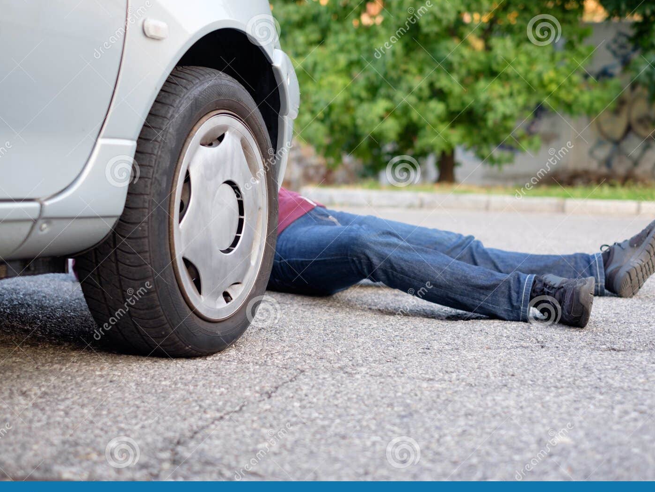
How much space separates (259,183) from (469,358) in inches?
32.2

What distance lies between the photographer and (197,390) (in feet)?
5.95

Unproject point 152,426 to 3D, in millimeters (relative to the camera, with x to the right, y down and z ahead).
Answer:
(-377, 388, 1574)

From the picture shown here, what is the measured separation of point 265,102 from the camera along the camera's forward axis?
8.12ft

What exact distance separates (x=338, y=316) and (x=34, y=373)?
1182mm

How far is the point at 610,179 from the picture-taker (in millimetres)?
12205

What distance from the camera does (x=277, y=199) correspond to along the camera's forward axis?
2.34 meters

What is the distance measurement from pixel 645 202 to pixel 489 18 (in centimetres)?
412

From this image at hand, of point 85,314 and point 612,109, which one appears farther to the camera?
point 612,109

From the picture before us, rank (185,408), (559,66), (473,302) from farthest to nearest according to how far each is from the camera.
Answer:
(559,66), (473,302), (185,408)

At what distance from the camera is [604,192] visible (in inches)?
376

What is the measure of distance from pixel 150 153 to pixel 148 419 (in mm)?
652

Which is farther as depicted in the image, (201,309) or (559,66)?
(559,66)

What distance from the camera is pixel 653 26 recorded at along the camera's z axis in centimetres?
998

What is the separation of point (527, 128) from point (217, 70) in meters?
10.8

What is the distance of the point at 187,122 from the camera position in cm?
192

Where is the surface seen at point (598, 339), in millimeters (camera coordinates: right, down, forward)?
(895, 307, 2406)

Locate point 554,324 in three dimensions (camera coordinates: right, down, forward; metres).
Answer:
(0.81, 0.28, 2.60)

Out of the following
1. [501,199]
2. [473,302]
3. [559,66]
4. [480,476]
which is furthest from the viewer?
[559,66]

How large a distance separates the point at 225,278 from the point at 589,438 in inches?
42.1

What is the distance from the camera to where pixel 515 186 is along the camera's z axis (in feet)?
40.6

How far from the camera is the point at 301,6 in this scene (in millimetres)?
11357
